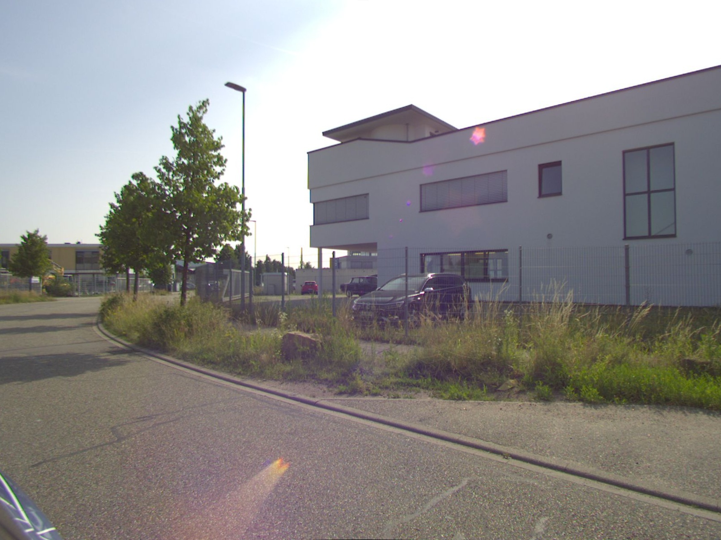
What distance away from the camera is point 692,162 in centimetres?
1727

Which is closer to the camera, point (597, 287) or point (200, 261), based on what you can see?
point (200, 261)

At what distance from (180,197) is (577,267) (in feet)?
55.0

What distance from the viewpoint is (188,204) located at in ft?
34.3

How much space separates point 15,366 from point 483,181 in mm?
20452

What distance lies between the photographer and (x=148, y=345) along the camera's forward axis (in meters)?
10.2

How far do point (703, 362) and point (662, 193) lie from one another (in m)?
16.2

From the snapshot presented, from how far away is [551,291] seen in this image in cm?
2063

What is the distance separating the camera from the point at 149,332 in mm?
10365

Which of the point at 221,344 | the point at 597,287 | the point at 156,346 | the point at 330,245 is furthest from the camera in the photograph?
the point at 330,245

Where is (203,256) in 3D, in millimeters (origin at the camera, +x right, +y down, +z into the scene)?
(-3586, -302, 10341)

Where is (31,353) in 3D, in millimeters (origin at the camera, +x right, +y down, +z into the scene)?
(-6959, 1716, 9602)

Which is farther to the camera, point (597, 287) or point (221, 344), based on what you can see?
point (597, 287)

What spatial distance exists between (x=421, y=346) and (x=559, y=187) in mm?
18193

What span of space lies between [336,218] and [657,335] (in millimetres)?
22356

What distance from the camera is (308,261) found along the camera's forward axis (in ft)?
42.0

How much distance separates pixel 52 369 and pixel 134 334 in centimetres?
224

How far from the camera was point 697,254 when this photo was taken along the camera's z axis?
56.1ft

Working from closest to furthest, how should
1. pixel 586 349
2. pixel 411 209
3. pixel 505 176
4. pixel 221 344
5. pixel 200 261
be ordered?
pixel 586 349 < pixel 221 344 < pixel 200 261 < pixel 505 176 < pixel 411 209

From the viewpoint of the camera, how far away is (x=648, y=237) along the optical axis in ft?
64.9

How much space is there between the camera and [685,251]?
57.0 ft

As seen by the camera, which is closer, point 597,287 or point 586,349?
point 586,349

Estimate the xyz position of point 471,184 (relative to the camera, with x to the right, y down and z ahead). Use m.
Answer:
(5.85, -4.38, 23.56)
